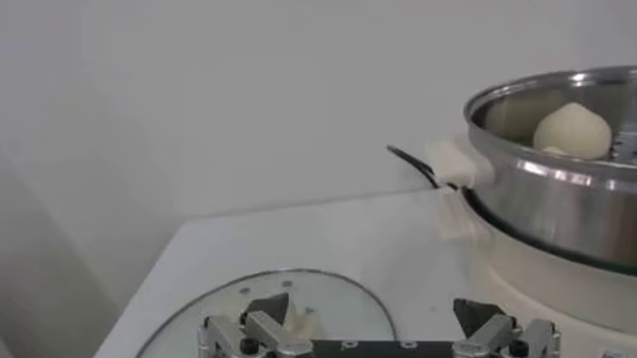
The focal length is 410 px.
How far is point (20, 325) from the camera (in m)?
0.815
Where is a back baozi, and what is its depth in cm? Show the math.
Pixel: (571, 129)
Endpoints: (540, 122), (611, 138)
Size in pixels = √((611 - 540)² + (138 - 122)²) = 73 px
Actual size ≈ 7.1 cm
Depth = focal length · actual size / size in pixels = 410 · 7.1 / 73 = 39.9 cm
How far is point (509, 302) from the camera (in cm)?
35.9
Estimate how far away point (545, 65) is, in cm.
62.5
